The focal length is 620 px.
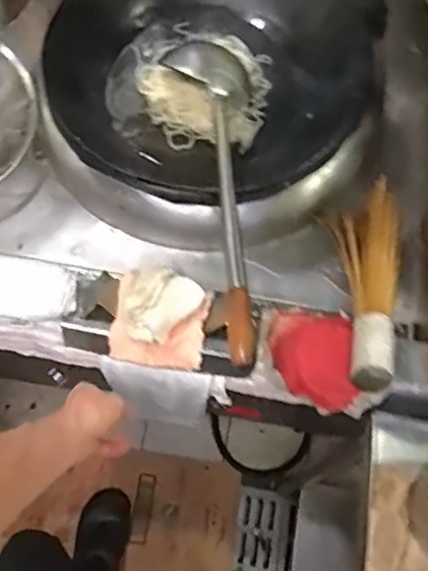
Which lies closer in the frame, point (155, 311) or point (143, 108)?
point (155, 311)

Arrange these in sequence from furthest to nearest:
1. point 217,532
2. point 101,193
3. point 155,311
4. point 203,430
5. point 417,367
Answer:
point 203,430 > point 217,532 > point 101,193 > point 417,367 > point 155,311

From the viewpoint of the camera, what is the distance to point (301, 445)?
144.4 centimetres

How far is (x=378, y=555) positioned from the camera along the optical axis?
726 millimetres

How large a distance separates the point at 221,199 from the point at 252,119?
213 mm

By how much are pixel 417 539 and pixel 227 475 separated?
719 mm

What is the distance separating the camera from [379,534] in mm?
744

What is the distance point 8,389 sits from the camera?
1.51 metres

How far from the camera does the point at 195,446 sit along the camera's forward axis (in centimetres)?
152.6

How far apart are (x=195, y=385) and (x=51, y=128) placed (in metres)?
0.43

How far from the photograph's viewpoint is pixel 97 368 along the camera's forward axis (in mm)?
829

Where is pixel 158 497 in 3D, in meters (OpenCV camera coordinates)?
(-0.127, 0.487, 1.417)

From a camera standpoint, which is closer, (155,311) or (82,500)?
(155,311)

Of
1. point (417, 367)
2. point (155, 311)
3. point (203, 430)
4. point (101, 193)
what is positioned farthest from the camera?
point (203, 430)

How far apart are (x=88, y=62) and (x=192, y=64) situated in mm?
148

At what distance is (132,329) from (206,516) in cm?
80.5

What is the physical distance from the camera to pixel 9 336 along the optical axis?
0.81 m

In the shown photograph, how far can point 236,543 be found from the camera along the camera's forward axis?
55.20 inches

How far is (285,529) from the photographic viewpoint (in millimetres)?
1410

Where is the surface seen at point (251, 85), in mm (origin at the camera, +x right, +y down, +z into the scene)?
(54, -292, 915)

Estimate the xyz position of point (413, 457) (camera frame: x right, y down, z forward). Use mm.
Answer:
(253, 218, 803)

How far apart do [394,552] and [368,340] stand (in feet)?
0.82

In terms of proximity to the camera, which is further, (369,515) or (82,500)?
(82,500)
